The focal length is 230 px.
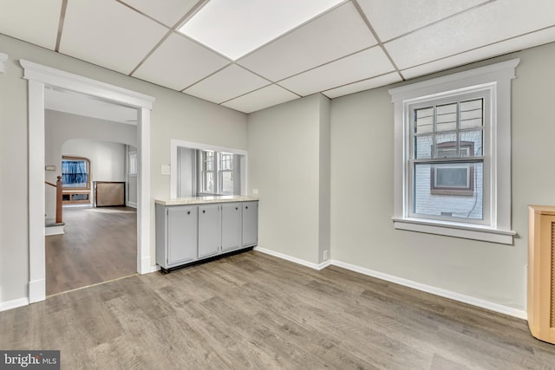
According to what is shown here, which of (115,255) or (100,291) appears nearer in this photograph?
(100,291)

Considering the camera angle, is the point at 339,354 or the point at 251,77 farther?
the point at 251,77

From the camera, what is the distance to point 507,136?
222cm

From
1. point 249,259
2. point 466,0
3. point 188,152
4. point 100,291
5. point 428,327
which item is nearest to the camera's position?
point 466,0

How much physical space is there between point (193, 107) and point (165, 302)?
2.66 meters

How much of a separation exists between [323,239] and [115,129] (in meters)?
6.93

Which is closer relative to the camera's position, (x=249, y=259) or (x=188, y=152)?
(x=249, y=259)

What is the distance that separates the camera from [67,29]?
1.97 metres

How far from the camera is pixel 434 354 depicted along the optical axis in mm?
1678

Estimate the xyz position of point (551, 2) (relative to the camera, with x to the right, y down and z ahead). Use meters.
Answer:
(1.89, -1.26, 1.59)

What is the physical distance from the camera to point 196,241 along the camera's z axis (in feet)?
10.8

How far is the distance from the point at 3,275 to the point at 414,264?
13.7ft

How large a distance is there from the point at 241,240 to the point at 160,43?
114 inches

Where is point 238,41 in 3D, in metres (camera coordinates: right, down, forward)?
(-0.36, -1.34, 2.15)

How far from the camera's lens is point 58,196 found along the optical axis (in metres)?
5.45

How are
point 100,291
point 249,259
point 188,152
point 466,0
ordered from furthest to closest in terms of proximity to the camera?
point 188,152
point 249,259
point 100,291
point 466,0

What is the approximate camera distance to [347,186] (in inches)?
131

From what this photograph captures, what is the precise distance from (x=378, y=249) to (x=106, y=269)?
12.1 feet

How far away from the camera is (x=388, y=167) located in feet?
9.70

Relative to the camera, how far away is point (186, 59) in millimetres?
2426

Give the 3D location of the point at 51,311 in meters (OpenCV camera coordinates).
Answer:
(-2.07, 1.16, 2.12)

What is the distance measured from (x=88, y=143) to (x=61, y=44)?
30.6 ft

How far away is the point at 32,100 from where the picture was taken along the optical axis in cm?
223
